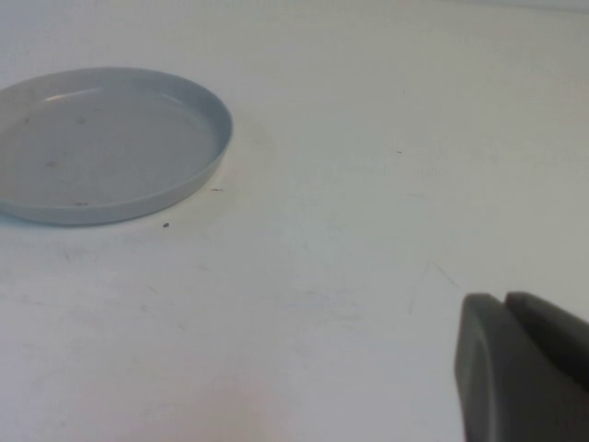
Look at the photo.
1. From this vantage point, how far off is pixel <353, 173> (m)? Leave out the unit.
0.394
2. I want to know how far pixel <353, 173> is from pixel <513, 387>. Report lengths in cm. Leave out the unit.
32.1
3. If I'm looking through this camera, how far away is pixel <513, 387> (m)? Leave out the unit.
0.079
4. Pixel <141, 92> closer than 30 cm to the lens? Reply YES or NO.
NO
